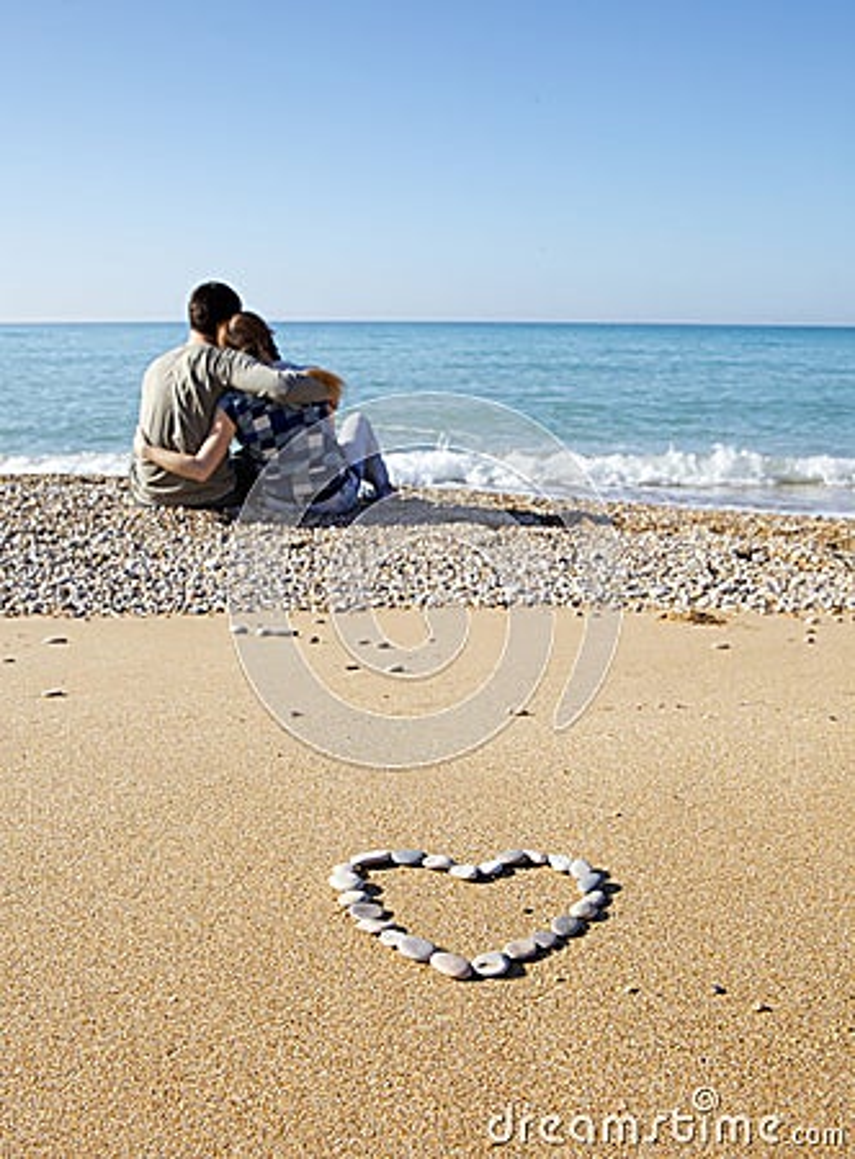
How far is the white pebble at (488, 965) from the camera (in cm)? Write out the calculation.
Edges: (471, 965), (510, 965)
Physical span ≈ 7.7 cm
Span in the image = 510 - 471 = 39 px
Focal length ≈ 1250 px
Depth = focal length * physical span / span in the image = 1250 * 7.7 / 39 = 246.8 cm
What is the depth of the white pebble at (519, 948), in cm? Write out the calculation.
Edges: (503, 948), (537, 948)
Physical span ≈ 6.9 cm
Span in the image = 537 - 503 = 34 px
Depth = focal length * physical span / span in the image = 1250 * 6.9 / 34 = 253.7 cm
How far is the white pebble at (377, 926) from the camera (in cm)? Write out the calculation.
Edges: (355, 924), (392, 927)
Physical span ≈ 7.9 cm
Span in the image = sqrt((392 - 355)^2 + (927 - 924)^2) = 37 px
Depth = focal length * physical span / span in the image = 1250 * 7.9 / 37 = 266.9 cm
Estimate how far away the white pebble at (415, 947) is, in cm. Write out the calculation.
Edges: (397, 942), (432, 955)
Physical span ≈ 7.5 cm
Span in the image = sqrt((432 - 397)^2 + (955 - 942)^2) = 37 px
Depth = focal length * physical span / span in the image = 1250 * 7.5 / 37 = 253.4 cm
